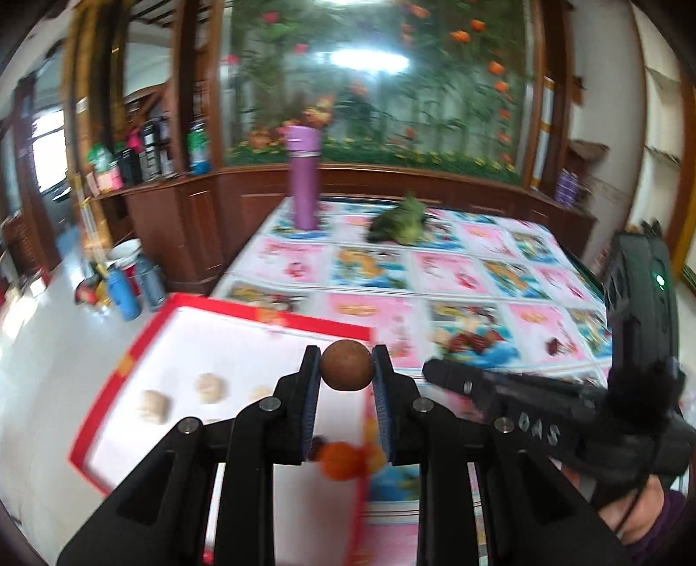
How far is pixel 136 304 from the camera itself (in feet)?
4.197

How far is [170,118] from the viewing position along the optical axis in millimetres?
1023

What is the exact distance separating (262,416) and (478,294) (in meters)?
0.408

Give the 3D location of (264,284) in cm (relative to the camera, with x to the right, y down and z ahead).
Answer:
(-12.6, 0.2, 39.2)

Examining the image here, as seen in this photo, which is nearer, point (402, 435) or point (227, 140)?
point (402, 435)

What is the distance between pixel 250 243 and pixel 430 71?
1293 millimetres

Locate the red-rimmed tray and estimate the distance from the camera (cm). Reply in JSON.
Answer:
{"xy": [128, 361], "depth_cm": 20.9}

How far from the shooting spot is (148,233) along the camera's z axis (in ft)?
4.133

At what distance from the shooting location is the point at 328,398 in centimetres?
24.3

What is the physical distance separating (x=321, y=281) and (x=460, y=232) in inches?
14.62

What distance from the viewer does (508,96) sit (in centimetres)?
103.2

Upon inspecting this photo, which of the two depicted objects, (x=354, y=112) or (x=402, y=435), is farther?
(x=354, y=112)

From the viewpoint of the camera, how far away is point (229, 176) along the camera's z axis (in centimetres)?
125.2

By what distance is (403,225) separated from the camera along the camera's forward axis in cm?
49.3

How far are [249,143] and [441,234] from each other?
45.85 inches

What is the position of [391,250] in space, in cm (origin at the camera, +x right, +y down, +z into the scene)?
(8.3, -6.2, 50.5)

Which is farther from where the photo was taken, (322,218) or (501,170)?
(501,170)

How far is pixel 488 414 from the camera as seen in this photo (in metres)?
0.093
